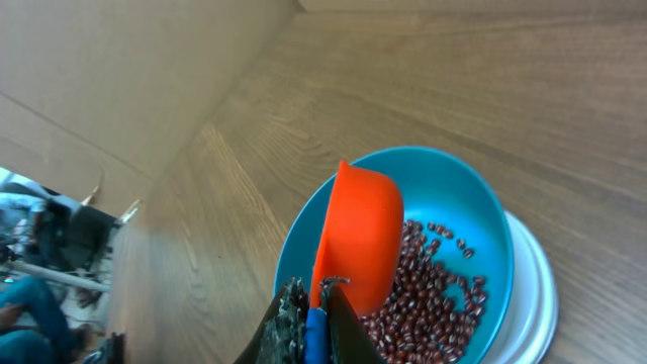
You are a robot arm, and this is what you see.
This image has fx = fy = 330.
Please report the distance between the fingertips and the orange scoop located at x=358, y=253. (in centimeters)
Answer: 2.5 centimeters
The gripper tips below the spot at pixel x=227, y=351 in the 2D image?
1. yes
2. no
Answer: 2.
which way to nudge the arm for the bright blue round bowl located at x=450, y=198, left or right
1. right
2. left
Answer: 1.
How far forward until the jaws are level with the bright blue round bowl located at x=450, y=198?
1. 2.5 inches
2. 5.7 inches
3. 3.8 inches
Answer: 2.
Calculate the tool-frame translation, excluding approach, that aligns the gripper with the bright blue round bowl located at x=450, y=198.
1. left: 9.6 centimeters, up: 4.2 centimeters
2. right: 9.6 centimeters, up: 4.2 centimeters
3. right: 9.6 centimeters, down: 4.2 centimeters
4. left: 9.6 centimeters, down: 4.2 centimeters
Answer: 3.
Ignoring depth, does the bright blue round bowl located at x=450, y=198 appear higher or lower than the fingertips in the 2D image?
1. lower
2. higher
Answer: 2.
